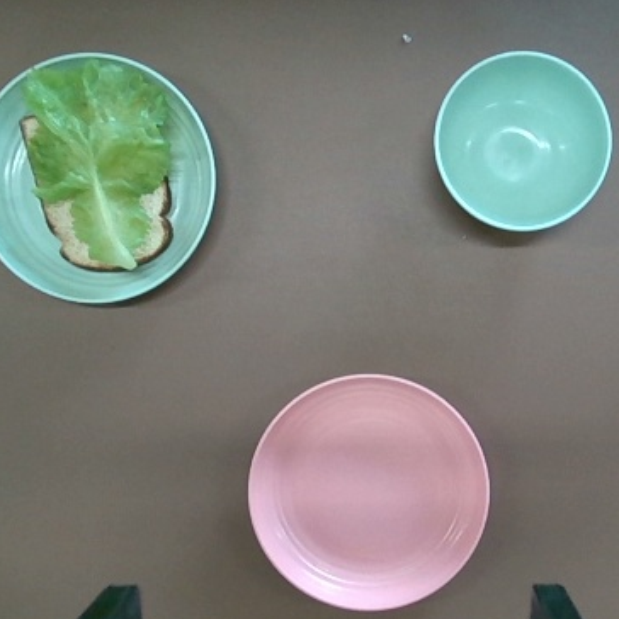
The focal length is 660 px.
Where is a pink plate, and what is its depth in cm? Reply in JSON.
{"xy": [368, 471], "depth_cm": 56.5}
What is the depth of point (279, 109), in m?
0.548
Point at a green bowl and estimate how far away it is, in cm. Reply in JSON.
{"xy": [522, 130], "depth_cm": 53.5}
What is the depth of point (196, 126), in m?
0.534
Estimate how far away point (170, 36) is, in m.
0.546
